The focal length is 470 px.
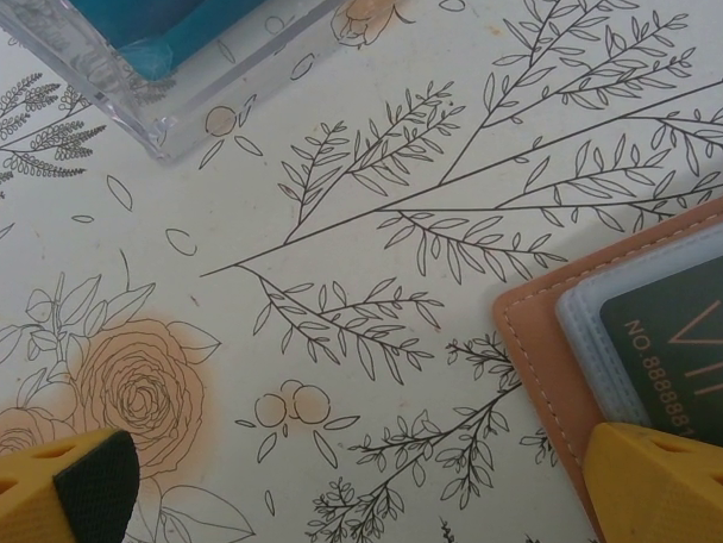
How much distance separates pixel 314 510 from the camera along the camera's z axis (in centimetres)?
10.9

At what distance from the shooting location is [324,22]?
119mm

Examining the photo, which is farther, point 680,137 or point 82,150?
point 82,150

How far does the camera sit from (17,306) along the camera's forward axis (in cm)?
13.2

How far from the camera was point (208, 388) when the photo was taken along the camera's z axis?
4.63 inches

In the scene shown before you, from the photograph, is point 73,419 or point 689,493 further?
point 73,419

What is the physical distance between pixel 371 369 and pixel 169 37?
0.310ft

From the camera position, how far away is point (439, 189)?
4.35 inches

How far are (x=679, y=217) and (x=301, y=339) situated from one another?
8.8 cm

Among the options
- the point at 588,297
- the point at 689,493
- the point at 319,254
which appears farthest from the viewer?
the point at 319,254

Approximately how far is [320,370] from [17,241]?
0.100 metres

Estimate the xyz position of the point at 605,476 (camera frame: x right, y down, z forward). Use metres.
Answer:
(0.046, 0.038, 0.088)

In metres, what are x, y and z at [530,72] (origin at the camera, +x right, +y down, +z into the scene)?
(0.039, -0.046, 0.109)

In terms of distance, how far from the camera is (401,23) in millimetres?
116

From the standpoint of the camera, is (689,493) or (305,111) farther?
(305,111)

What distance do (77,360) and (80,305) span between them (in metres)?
0.015

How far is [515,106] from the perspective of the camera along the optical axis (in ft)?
0.357

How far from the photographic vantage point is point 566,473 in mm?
99

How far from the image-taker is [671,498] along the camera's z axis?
0.070m

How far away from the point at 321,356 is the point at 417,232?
37 mm

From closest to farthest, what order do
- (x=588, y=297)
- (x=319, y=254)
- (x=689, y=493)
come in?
(x=689, y=493)
(x=588, y=297)
(x=319, y=254)

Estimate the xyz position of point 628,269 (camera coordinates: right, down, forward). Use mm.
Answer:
(53, 0, 94)

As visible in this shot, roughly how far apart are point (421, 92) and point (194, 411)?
9.8 cm
